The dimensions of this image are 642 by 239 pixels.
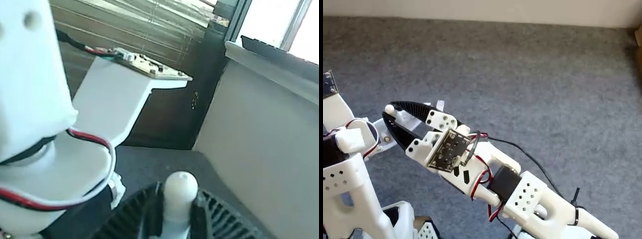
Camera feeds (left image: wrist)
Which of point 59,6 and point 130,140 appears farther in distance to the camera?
point 130,140

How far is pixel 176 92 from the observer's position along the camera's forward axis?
0.794 m

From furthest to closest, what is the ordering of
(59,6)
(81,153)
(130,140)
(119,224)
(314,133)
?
(130,140) → (59,6) → (314,133) → (81,153) → (119,224)

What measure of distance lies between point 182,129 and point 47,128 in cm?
72.8

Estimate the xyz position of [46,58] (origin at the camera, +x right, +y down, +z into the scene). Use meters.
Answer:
(-0.033, -0.018, 0.102)

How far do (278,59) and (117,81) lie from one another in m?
0.495

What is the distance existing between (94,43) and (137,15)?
106mm

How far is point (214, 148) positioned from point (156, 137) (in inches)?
5.85

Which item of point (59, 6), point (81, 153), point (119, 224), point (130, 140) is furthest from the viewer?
point (130, 140)

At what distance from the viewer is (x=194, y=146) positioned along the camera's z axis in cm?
85.3

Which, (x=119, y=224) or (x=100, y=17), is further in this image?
(x=100, y=17)

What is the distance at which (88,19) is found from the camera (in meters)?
0.668

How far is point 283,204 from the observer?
57.3 cm

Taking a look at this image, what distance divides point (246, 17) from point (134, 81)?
686mm

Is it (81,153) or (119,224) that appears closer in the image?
(119,224)

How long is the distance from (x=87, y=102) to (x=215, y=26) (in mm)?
658

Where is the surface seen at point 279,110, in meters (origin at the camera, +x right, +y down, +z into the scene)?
(0.232, -0.017, 0.613)

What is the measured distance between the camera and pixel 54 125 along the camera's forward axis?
116 mm

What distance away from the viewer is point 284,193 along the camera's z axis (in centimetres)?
57.5

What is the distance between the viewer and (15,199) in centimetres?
12.4

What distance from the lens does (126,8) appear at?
2.262ft

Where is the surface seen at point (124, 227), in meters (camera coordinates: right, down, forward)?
(-0.011, 0.033, 0.101)

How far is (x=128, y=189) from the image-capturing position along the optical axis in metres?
0.572
